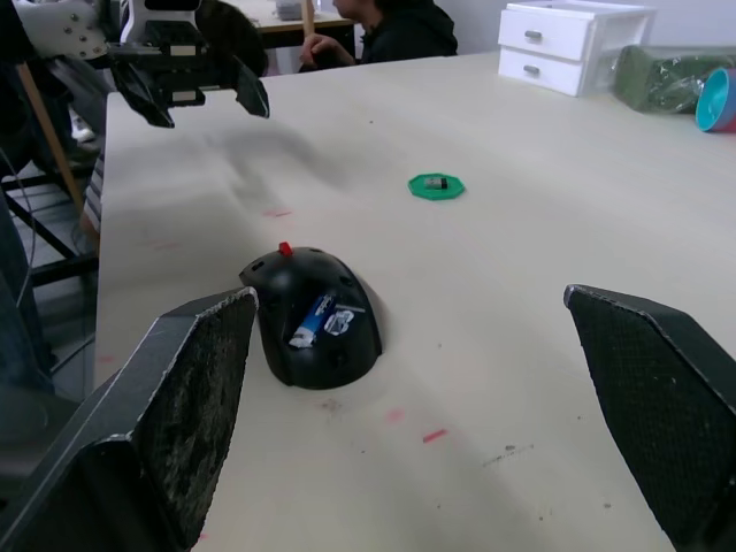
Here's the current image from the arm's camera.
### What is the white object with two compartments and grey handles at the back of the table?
It is a small set of plastic drawers.

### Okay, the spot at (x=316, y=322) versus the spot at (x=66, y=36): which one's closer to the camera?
the spot at (x=316, y=322)

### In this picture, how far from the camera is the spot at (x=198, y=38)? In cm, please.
about 33.8 cm

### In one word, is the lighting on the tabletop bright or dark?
Bright

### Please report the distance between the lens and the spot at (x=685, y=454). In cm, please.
about 6.5 cm

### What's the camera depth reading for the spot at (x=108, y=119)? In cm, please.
about 59.4 cm

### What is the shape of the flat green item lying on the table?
Roughly a polygon with many sides

